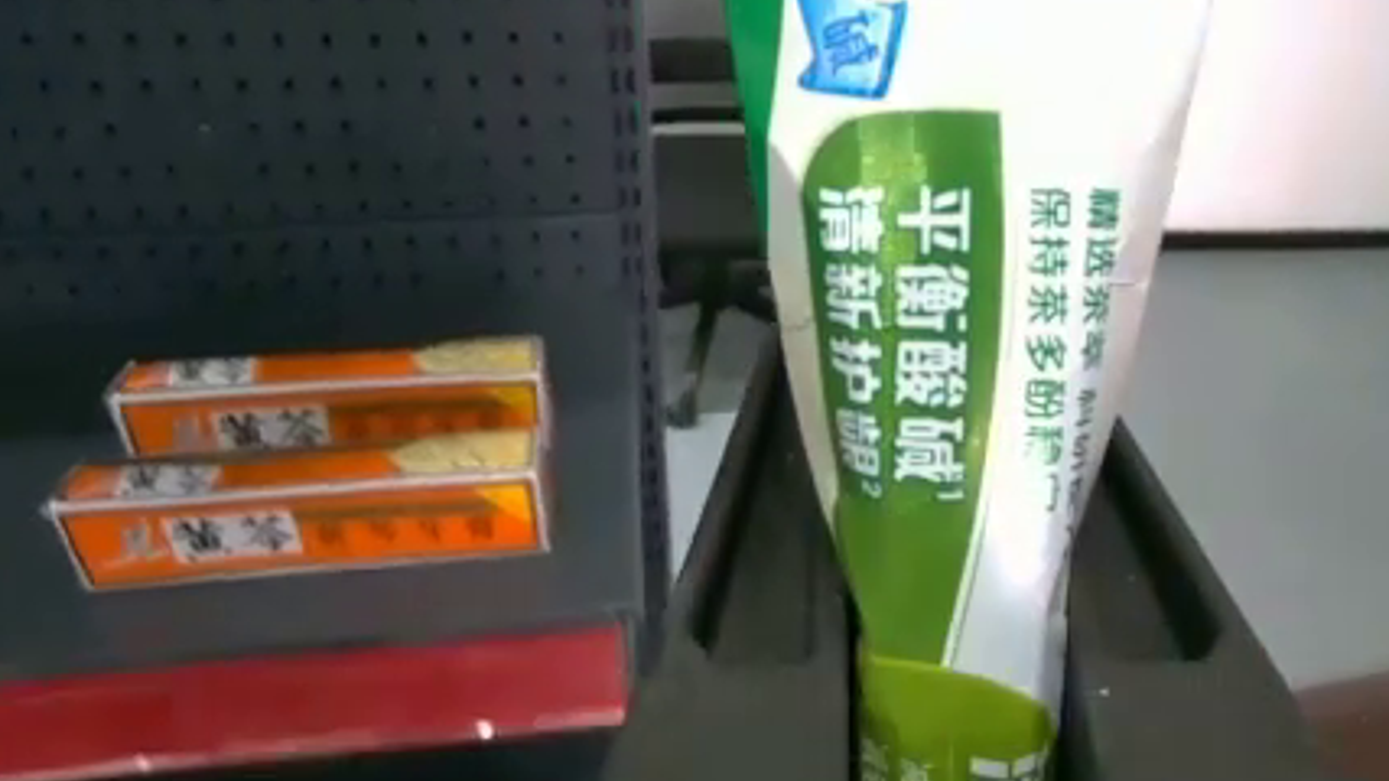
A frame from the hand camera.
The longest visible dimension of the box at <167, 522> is 7.6 inches.
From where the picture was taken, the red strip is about 17.3 inches away.
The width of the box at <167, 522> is 2.0 inches.
